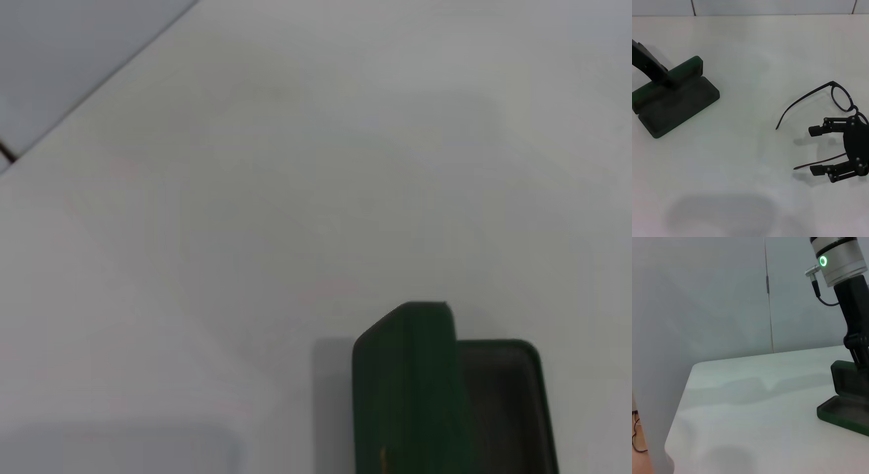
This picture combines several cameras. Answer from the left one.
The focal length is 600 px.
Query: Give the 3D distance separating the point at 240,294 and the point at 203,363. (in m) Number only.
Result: 0.036
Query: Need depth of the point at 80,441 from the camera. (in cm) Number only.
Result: 26.4
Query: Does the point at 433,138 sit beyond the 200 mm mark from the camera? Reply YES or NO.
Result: YES
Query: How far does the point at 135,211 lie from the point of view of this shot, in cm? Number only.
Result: 30.6
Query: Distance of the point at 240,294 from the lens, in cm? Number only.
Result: 28.8
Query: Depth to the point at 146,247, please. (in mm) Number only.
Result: 299
